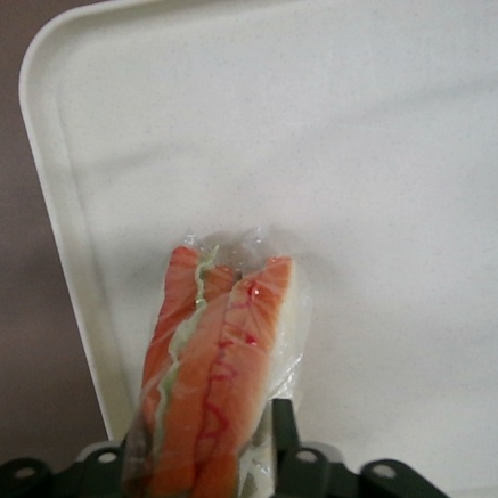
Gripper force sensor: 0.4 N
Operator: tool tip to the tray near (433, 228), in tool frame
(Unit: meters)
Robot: 0.093 m to the right; 0.069 m up; 0.046 m forward
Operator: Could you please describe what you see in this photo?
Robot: A clear plastic bag holding what looks like a hot dog or sandwich in orange-brown bread, with green and red showing, sits on a pale tray. Black gripper fingers reach in from the bottom edge on either side of the bag. A dark brownish surface is visible beyond the tray on the left.
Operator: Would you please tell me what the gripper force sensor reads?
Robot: The gripper force sensor reads 0.4 N.
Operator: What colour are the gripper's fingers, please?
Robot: The gripper's fingers are black.
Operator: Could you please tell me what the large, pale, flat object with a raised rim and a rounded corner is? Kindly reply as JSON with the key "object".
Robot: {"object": "tray"}
